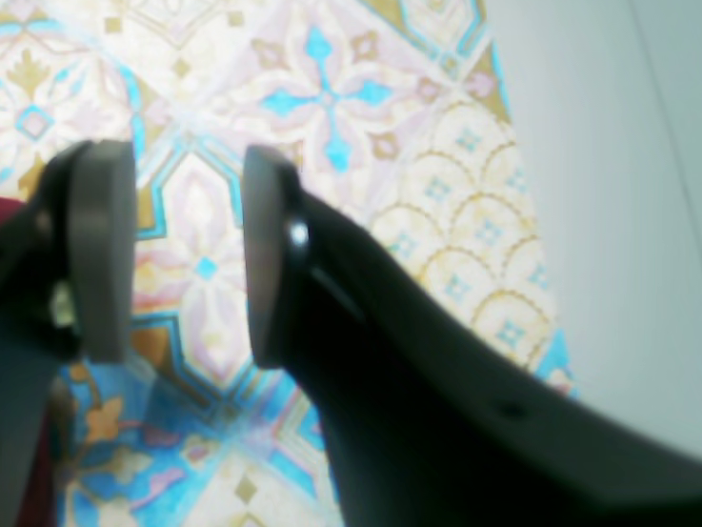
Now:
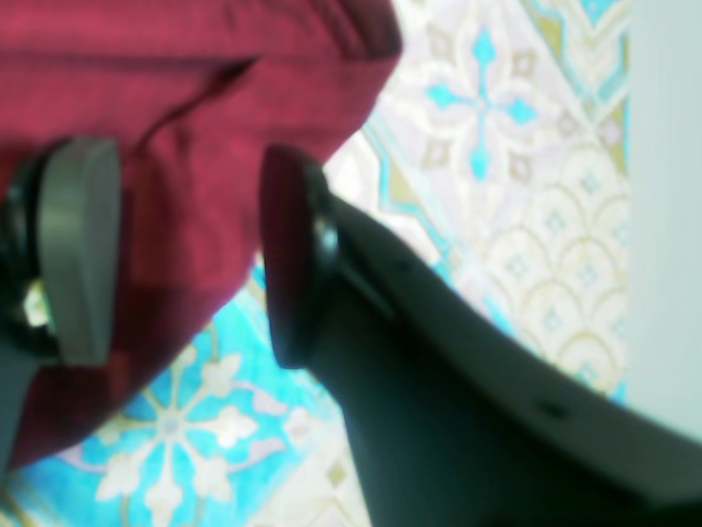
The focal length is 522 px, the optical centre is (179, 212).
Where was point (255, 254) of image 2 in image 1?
hidden
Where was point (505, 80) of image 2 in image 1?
[347, 68]
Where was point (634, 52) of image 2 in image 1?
out of view
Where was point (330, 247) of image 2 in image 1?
on the gripper
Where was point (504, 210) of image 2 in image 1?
[374, 192]
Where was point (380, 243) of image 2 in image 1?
on the gripper
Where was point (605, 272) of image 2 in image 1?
[508, 224]
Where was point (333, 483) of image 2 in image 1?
[246, 496]
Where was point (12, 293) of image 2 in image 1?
on the gripper
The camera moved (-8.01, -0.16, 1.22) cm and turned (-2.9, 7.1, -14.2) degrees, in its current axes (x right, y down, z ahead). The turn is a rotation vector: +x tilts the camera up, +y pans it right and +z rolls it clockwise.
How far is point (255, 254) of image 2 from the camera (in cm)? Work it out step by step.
In image 1: hidden, so can't triangulate
Depth ≈ 16.6 cm
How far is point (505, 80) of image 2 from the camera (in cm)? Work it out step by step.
In image 1: (347, 68)
Lens distortion: small
Without the rotation = (347, 68) rotated by (2.9, -7.1, 14.2) degrees = (313, 82)
Parallax in x = 313 − 505 = -192 px
Pixels from centre = 313 − 179 = 134 px
Depth = (focal length × move right − pixels from centre × move ahead) / parallax = (522 × (-8.01) − 134 × 1.22) / (-192) = (-4181.22 − 163.48) / (-192) = -4344.7 / (-192) = 22.6 cm
